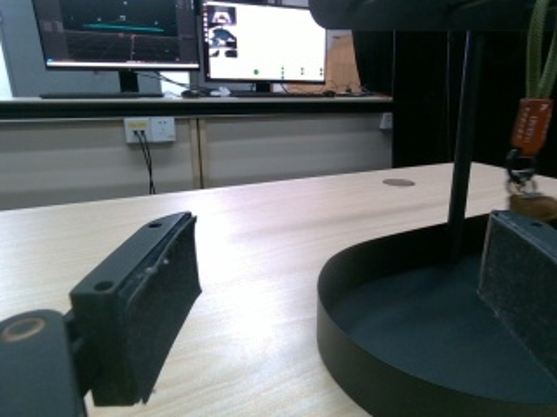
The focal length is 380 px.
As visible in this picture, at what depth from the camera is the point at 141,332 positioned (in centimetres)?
7.2

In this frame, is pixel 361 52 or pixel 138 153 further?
pixel 361 52

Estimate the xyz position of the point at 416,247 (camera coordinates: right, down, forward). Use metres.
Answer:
(0.106, 0.030, 0.282)

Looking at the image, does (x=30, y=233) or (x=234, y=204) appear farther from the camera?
(x=234, y=204)

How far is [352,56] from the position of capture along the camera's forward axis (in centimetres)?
211.7

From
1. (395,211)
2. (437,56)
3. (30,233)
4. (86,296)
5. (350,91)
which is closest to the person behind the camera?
(86,296)

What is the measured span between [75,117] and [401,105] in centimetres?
120.0

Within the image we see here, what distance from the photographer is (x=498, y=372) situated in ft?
0.593

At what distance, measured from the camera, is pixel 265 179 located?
155.7 cm

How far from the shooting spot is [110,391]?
71 millimetres

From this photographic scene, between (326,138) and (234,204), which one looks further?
(326,138)

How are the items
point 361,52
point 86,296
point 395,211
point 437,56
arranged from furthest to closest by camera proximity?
point 361,52, point 437,56, point 395,211, point 86,296

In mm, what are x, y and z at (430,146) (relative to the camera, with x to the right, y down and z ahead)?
(605, -245, 1460)

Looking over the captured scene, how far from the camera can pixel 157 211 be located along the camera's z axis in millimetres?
448

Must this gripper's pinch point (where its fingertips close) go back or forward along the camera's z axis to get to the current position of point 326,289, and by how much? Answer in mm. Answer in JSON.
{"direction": "forward", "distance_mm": 112}

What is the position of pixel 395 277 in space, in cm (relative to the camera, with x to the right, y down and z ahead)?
(8.7, 5.1, 27.3)

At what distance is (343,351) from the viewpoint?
0.170 m

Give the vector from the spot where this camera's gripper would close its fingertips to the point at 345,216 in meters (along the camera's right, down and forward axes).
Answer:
(0.058, 0.001, 0.305)

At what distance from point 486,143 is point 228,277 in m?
1.165

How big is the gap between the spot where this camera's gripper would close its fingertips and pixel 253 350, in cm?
12.1

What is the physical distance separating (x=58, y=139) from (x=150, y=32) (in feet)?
2.033

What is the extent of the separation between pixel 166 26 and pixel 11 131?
0.727 metres

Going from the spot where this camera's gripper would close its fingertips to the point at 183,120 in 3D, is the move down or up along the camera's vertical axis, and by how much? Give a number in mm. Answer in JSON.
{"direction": "up", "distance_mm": 324}

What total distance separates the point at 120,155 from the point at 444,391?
4.497ft

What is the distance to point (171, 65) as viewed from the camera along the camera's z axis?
5.410 feet

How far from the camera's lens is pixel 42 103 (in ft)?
3.936

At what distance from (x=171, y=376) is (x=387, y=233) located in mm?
248
